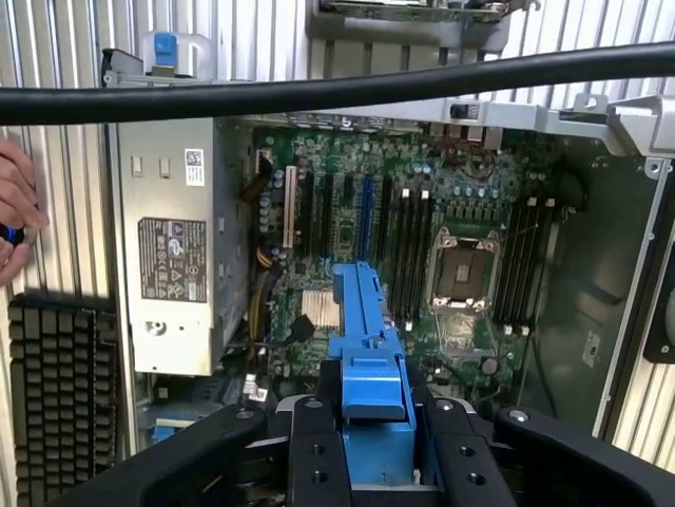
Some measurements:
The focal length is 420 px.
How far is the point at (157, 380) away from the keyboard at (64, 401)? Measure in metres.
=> Approx. 0.208 m
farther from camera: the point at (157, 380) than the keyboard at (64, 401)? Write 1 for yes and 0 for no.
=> 0
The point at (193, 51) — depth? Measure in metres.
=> Approx. 0.297 m
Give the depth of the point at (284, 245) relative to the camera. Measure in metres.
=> Approx. 0.448 m
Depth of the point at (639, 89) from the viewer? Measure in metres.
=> Approx. 0.443 m
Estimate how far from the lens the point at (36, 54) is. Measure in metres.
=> Approx. 0.424 m
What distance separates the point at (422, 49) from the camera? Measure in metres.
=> Approx. 0.430 m
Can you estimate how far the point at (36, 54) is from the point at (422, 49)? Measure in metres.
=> Approx. 0.400 m
